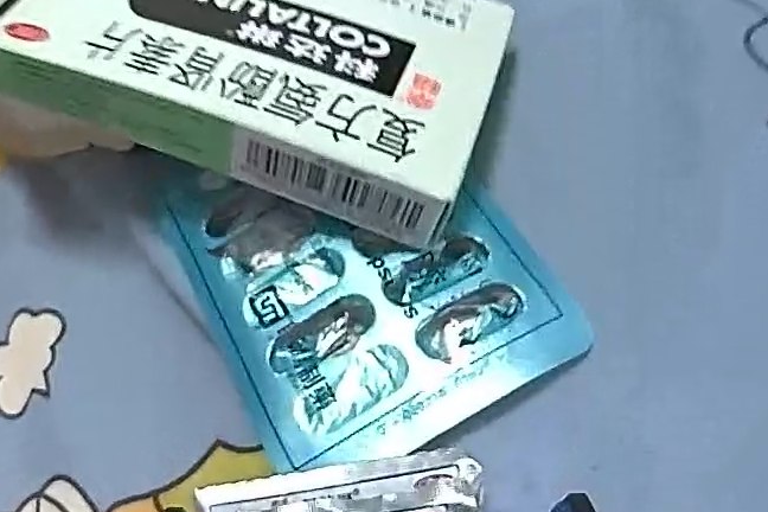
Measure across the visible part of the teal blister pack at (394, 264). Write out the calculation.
Physical span ≈ 6.6 cm
Edges: (222, 346), (503, 214)
Span in pixels = √((503 - 222)² + (346 - 214)²) = 310 px
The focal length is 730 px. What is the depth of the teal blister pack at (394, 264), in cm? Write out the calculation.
Depth = focal length × physical span / span in pixels = 730 × 6.6 / 310 = 15.5 cm
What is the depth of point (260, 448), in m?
0.152
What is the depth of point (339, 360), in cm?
14.3
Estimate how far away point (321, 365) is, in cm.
14.4
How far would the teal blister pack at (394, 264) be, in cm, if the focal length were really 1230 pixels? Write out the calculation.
Depth = focal length × physical span / span in pixels = 1230 × 6.6 / 310 = 26.2 cm
